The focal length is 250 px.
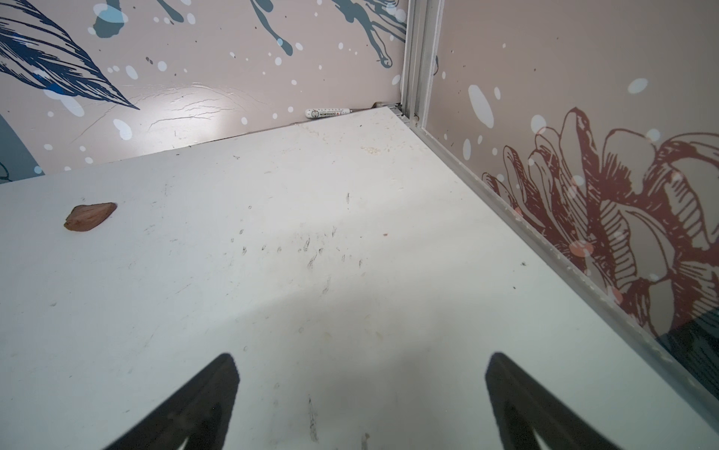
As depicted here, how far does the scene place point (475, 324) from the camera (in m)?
0.192

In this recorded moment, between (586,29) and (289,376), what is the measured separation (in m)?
0.352

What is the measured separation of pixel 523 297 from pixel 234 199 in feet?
0.993

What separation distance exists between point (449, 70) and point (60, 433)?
51.7 centimetres

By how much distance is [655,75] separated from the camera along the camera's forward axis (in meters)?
0.185

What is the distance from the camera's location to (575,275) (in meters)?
0.271

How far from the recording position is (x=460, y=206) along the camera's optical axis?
0.276 meters

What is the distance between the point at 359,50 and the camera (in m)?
0.434

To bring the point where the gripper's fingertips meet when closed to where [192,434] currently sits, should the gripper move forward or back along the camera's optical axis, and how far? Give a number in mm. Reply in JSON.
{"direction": "back", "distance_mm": 19}

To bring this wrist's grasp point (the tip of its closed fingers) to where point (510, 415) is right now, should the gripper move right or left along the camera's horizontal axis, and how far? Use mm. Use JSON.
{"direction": "right", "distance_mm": 48}

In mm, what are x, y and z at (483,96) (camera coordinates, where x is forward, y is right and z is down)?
(338, 164, -156)

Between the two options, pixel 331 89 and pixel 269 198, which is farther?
pixel 331 89

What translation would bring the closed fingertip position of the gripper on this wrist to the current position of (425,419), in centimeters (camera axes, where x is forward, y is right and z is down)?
(5.9, 3.9, 6.1)

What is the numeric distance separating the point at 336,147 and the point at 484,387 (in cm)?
30.4

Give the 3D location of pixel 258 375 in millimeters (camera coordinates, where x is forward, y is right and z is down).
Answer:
(171, -69, 97)

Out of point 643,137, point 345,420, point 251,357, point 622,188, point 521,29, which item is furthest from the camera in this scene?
point 521,29

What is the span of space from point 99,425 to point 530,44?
0.458 metres

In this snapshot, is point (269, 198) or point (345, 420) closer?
point (345, 420)

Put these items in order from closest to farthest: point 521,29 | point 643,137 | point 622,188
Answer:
point 643,137
point 622,188
point 521,29

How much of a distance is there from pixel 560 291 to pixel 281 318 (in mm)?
227

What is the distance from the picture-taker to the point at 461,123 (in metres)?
0.392

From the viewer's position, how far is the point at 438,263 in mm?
229

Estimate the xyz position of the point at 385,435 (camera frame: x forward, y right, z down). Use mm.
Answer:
(149, 15, 117)

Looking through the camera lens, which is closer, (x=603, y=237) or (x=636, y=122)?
(x=636, y=122)

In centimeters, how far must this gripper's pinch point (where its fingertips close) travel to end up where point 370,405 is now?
8.6

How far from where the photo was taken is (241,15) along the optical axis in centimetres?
35.5

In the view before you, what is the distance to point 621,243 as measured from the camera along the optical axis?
23.2cm
